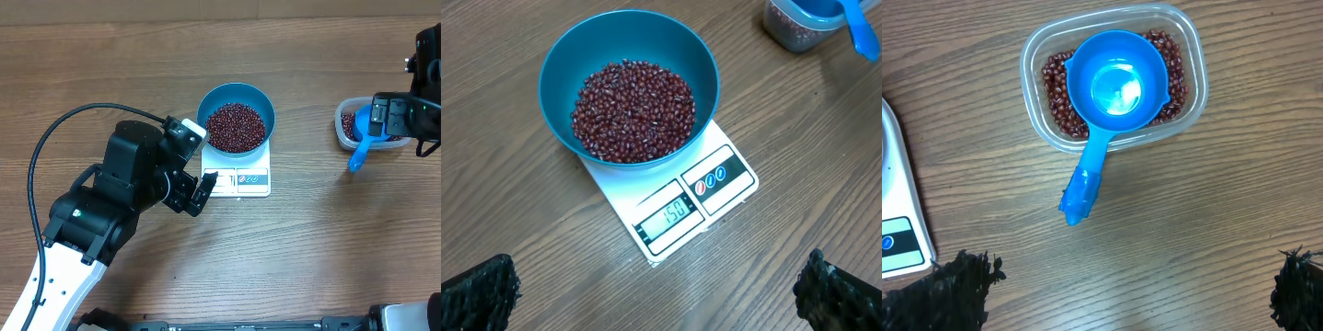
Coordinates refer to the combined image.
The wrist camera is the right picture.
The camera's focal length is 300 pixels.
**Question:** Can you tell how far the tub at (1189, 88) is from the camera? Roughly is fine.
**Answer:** 270mm

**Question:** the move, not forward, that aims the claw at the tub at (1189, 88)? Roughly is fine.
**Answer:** 46mm to the right, 21mm up

